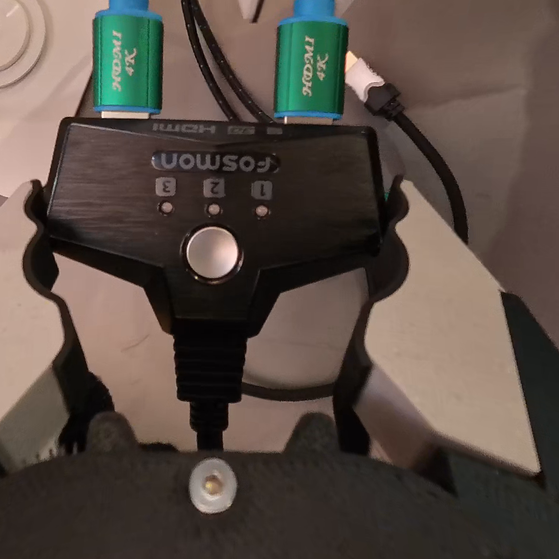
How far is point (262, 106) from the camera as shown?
10.80 inches

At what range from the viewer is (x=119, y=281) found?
0.281m

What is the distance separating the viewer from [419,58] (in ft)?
0.916

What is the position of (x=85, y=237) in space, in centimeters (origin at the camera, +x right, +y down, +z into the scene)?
(-5.5, -1.2, 10.2)

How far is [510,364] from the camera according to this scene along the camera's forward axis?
79mm

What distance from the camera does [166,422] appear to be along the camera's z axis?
295 millimetres

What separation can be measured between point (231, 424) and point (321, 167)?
0.773ft

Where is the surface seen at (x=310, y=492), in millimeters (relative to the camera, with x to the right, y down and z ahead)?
(3, 25, 55)

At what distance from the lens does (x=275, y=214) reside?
108 mm

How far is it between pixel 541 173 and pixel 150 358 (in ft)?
0.991

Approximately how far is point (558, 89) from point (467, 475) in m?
0.322

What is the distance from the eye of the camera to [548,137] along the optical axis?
292 millimetres

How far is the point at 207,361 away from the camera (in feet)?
0.391

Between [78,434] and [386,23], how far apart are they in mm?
362

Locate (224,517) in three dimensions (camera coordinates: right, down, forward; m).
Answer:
(-0.007, 0.027, 0.052)

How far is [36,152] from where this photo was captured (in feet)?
0.855

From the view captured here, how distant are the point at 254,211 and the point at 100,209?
0.043m
